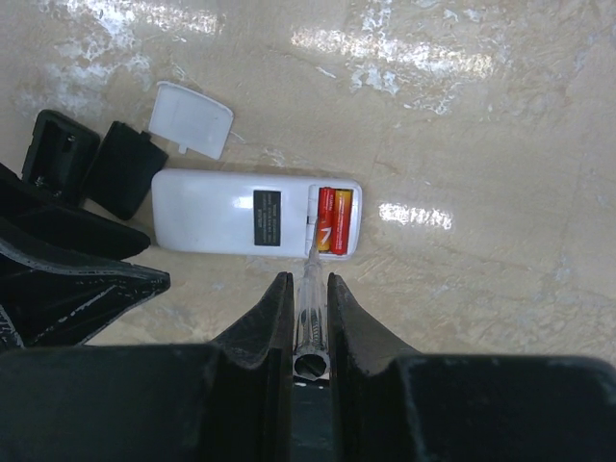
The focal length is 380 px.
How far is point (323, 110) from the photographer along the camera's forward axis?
236mm

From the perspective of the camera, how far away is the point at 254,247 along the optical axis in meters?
0.25

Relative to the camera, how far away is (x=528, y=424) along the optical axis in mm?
31

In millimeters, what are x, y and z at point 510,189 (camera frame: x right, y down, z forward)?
(128, -31, 248)

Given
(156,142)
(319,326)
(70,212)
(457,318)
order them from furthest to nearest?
1. (457,318)
2. (156,142)
3. (70,212)
4. (319,326)

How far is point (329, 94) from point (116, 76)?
0.13 meters

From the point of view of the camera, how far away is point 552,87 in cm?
22.6

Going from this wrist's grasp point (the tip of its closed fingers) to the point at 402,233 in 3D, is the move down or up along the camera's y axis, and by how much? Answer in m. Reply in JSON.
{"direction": "up", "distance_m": 0.020}

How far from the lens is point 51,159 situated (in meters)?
0.24

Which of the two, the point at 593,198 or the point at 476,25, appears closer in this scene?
the point at 476,25

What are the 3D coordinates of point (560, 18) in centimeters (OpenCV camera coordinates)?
(14.0, -12.5, 21.4)

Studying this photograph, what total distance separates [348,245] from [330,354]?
5.82 inches

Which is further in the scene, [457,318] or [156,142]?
[457,318]

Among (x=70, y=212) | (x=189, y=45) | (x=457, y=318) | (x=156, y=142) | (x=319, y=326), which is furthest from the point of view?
(x=457, y=318)

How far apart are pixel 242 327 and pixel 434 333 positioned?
0.753 ft

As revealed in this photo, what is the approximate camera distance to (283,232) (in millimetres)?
246

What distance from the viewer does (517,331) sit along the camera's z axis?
0.28 m

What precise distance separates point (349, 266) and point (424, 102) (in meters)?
0.12

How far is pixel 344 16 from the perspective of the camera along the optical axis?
218 millimetres

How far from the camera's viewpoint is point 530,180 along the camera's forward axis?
245 mm

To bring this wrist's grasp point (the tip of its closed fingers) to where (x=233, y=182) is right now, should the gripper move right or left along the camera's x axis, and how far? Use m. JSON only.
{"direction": "left", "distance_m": 0.050}

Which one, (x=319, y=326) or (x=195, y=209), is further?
(x=195, y=209)

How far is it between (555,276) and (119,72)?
0.32 meters

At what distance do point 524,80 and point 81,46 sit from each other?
0.27 metres

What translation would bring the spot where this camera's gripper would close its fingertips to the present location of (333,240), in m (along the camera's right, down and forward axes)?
(0.013, -0.016, 0.100)

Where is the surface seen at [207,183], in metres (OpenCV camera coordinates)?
(-0.068, -0.034, 0.238)

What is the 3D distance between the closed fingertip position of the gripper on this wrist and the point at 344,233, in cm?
10.2
